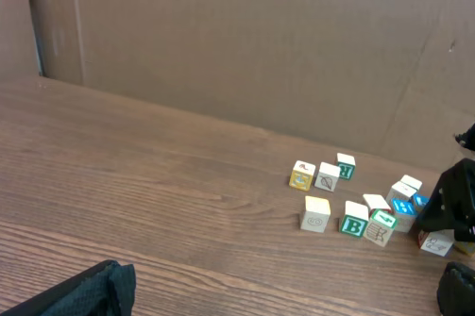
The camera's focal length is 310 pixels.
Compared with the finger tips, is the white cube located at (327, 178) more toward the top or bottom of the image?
top

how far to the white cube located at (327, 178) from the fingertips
0.375m

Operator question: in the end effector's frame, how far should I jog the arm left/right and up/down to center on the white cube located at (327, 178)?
right 0.079m; down 0.142m

